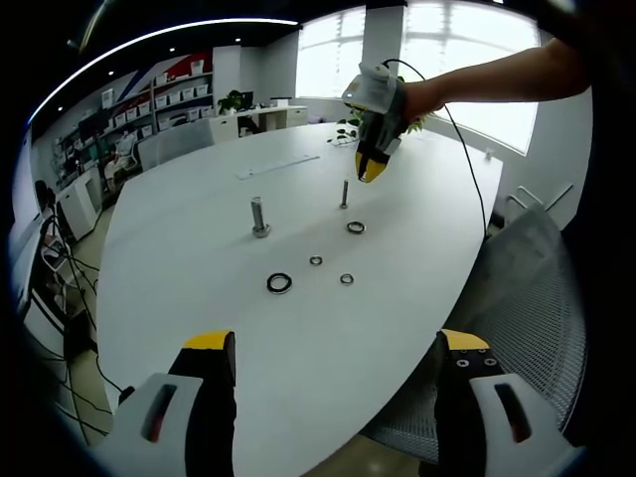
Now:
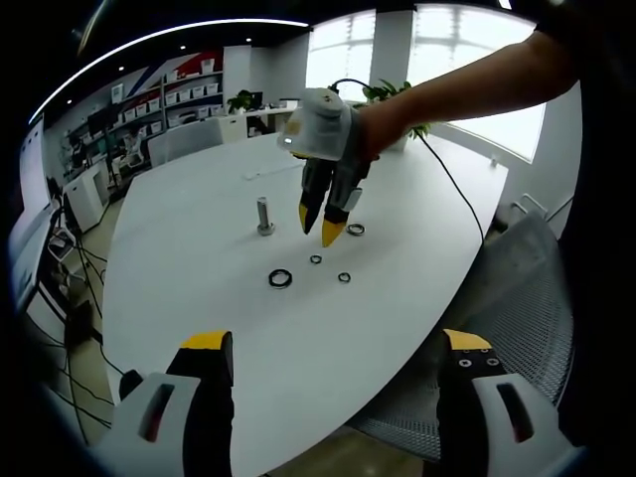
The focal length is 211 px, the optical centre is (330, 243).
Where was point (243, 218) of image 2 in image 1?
[238, 220]
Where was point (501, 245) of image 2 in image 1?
[503, 240]
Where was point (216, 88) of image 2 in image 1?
[205, 90]
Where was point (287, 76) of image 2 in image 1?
[277, 74]
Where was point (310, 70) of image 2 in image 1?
[300, 68]
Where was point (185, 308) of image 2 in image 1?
[180, 318]
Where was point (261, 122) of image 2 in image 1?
[252, 122]
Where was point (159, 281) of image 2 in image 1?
[152, 290]
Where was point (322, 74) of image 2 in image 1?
[312, 72]
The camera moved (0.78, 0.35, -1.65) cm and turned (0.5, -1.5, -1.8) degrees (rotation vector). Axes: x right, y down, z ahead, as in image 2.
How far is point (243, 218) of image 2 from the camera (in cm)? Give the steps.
In image 1: (238, 220)
Lens distortion: too large to triangulate
Depth by eye ≈ 40.4 cm
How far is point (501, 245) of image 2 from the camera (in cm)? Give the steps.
In image 1: (503, 240)
Lens distortion: too large to triangulate
Depth by eye ≈ 32.3 cm
